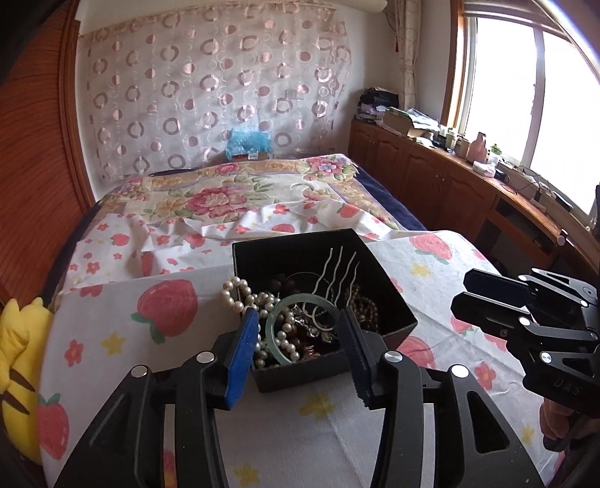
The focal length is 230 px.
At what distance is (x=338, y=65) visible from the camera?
4.874 feet

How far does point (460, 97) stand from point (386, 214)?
1.482 metres

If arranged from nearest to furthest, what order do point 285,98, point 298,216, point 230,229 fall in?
point 230,229 → point 298,216 → point 285,98

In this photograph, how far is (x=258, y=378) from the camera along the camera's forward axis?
13.4 centimetres

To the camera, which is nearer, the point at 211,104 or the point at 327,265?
the point at 327,265

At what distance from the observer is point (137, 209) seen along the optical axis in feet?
2.691

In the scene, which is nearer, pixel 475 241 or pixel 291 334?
pixel 291 334

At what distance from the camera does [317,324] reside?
19.9 centimetres

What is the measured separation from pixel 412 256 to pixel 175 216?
86.8 cm

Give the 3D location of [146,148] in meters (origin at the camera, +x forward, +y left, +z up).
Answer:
(1.451, 1.265, 0.880)

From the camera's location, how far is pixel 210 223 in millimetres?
802

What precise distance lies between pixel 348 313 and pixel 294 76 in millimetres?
2041

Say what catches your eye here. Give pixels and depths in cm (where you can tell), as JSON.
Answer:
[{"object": "floral quilt", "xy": [225, 195], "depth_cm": 98.4}, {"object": "green bangle", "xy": [300, 298]}, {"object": "pearl strand", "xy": [240, 293]}, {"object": "yellow plush toy", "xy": [19, 353]}, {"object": "black open box", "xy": [390, 300], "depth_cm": 18.7}]

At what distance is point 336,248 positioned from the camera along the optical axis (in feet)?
0.811

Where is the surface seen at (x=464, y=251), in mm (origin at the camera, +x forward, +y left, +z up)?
(329, -288, 7)

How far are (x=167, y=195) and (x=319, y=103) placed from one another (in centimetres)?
149.4

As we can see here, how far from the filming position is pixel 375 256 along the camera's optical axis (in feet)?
0.991

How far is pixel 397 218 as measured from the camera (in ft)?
3.064
